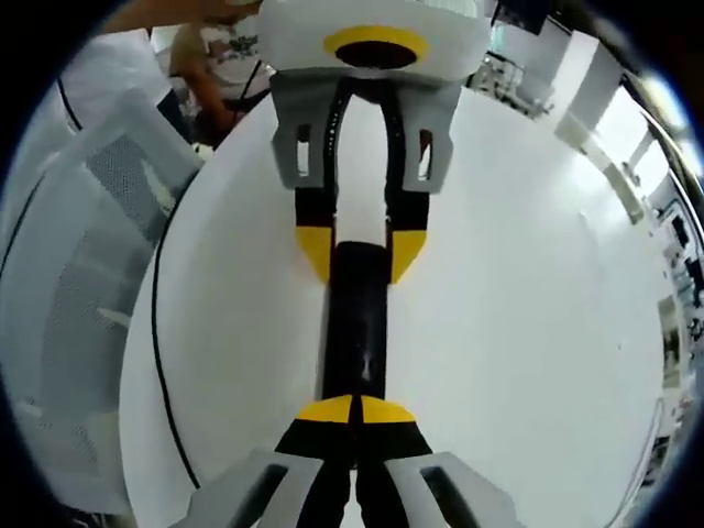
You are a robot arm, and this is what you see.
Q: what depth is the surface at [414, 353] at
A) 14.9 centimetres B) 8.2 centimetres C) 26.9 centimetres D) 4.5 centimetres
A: A
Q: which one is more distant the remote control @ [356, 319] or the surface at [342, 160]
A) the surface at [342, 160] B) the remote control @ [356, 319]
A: A
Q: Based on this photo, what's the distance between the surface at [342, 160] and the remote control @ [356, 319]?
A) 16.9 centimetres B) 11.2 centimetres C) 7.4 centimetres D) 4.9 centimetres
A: A
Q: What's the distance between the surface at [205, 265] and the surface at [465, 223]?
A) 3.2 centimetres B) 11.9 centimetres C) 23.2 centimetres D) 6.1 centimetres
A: C
